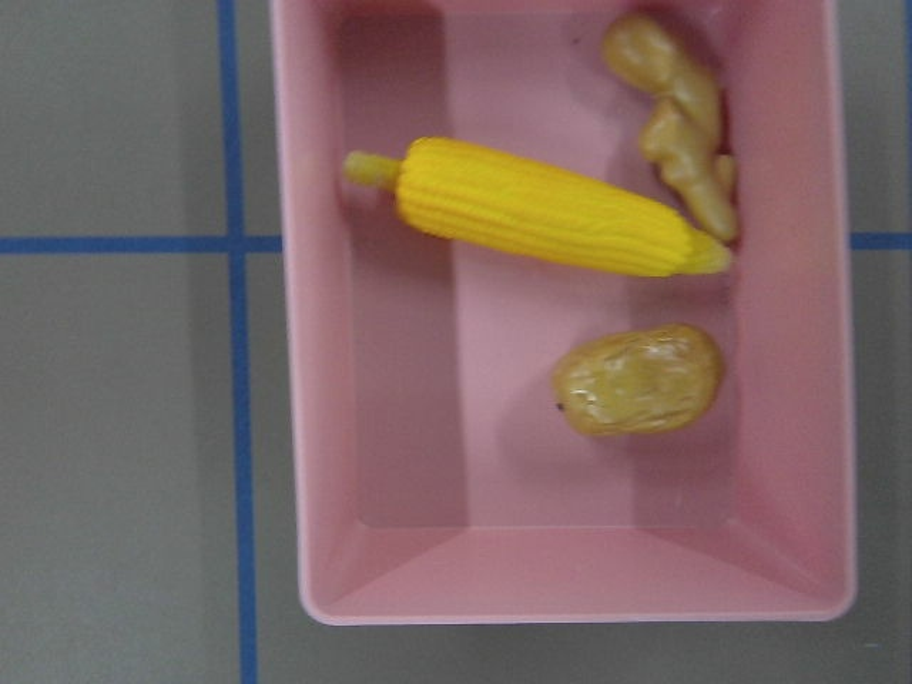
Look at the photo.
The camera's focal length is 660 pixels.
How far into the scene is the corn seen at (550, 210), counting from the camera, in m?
The corn seen at (550, 210) sits about 0.329 m away.
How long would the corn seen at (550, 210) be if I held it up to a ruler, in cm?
I'd say 21.4 cm.
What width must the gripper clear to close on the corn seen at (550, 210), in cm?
4.8 cm
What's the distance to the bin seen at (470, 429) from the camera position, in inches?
About 15.2 in.
